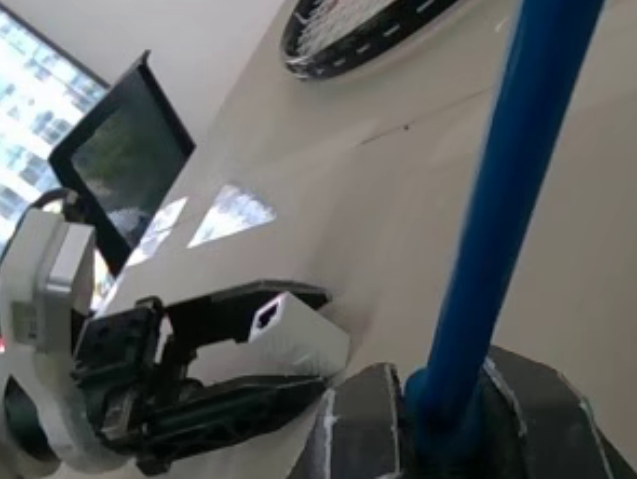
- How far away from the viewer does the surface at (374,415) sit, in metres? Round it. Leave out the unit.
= 0.08
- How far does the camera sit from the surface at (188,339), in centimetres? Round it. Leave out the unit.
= 41
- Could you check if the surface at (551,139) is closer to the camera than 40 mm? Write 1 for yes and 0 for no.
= 0
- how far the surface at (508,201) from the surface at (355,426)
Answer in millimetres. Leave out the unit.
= 25
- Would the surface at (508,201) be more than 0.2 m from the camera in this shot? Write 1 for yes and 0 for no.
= 0
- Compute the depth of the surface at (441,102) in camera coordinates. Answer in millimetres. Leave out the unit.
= 438
